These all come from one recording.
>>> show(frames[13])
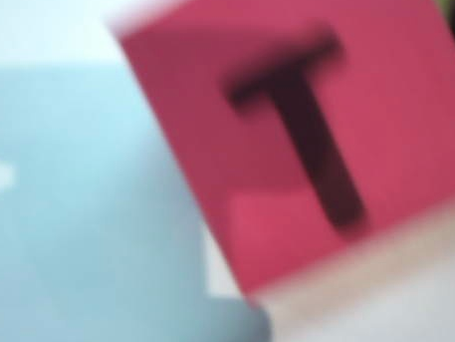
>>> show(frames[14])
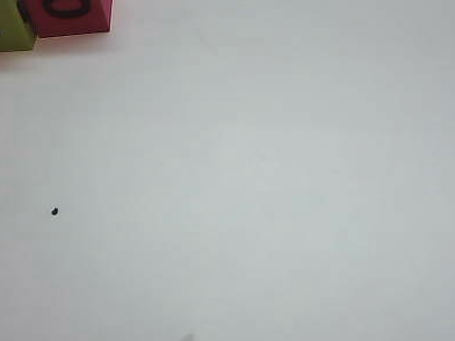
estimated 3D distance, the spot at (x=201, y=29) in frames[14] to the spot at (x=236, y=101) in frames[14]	77 mm
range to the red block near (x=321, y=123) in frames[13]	73 mm
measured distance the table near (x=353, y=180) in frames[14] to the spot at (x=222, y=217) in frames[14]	75 mm
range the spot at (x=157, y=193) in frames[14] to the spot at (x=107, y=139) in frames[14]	52 mm
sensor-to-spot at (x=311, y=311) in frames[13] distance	124 mm
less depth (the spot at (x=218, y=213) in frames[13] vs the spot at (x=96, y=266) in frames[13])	the spot at (x=218, y=213) in frames[13]
